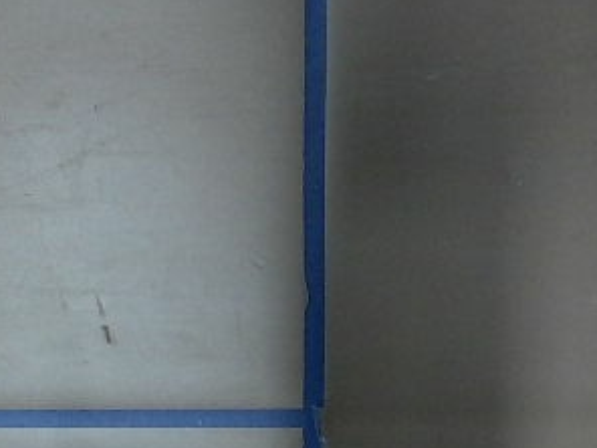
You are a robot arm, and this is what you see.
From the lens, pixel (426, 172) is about 45.1 centimeters away.
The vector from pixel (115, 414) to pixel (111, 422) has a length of 0.5 centimeters.
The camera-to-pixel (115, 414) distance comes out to 46.8 centimeters.
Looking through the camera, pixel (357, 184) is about 45.1 centimeters away.
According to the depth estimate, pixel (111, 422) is 46.9 centimeters from the camera.
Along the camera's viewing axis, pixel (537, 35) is 44.1 centimeters out.
